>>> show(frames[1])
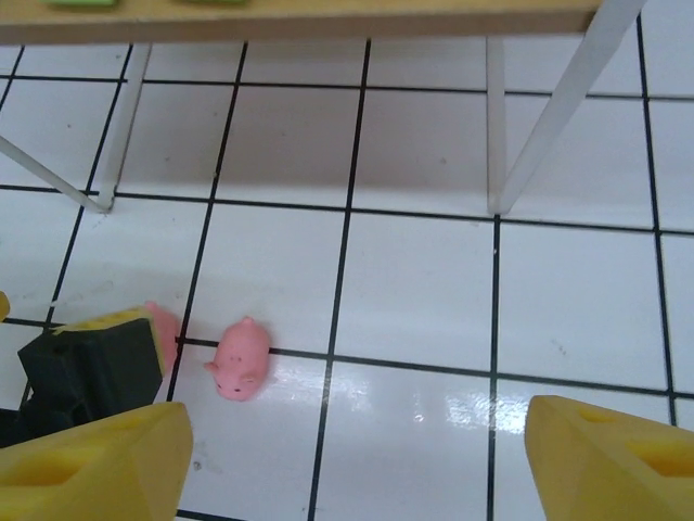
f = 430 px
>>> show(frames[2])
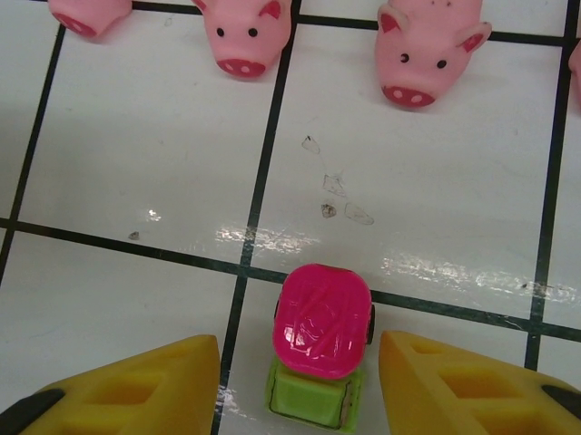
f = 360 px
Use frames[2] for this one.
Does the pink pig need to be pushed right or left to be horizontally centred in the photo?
left

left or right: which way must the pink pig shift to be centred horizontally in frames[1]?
right

